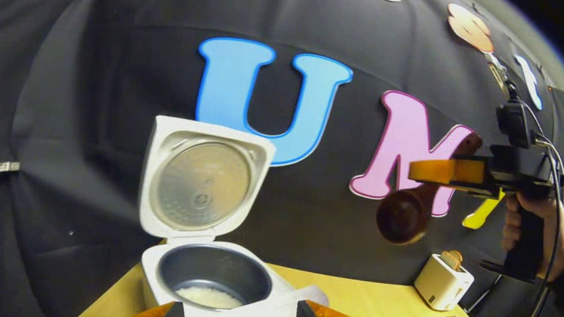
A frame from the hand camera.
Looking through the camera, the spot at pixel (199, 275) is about 0.427 m away.
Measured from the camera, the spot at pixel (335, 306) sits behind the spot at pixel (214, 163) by 0.101 m.
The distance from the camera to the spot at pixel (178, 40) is 0.457 m.
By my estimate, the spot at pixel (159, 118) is 0.327 m from the camera.
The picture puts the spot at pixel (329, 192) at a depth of 0.575 m.
